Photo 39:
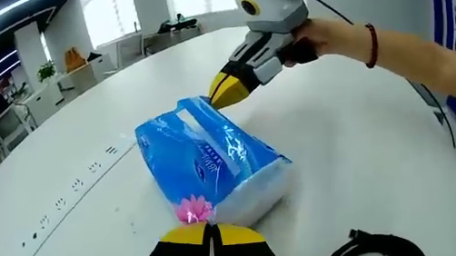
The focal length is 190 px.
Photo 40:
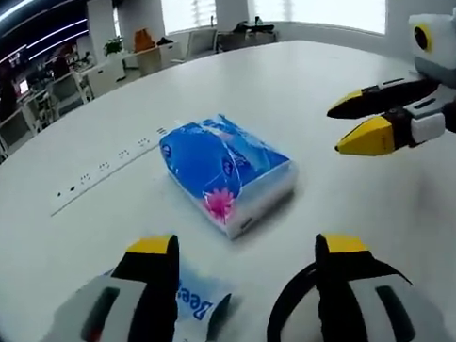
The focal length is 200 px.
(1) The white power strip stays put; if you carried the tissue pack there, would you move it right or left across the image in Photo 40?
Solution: left
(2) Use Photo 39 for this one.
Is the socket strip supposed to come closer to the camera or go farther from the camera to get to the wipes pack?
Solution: closer
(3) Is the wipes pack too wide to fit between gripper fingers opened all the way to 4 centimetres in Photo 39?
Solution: yep
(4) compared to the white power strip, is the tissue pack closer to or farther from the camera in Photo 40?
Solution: closer
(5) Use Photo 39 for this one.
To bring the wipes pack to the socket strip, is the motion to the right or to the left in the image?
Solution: left
